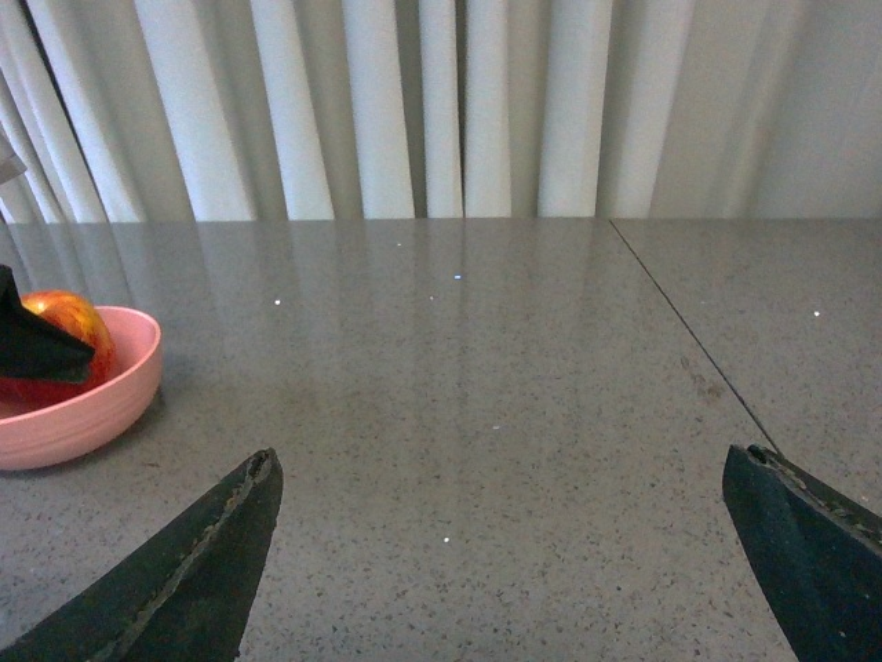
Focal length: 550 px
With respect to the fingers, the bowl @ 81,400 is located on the left.
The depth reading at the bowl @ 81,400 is 11.5 in.
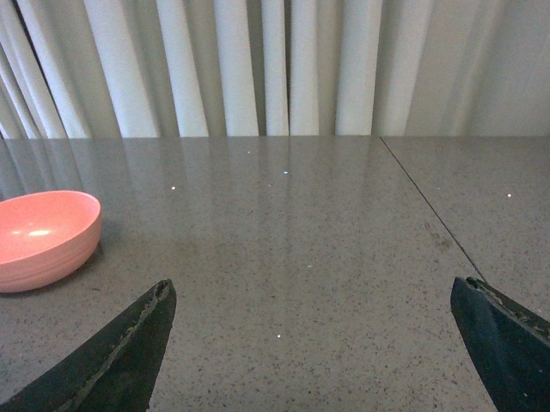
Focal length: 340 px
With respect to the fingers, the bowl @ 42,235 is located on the left.
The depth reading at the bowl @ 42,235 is 15.1 in.
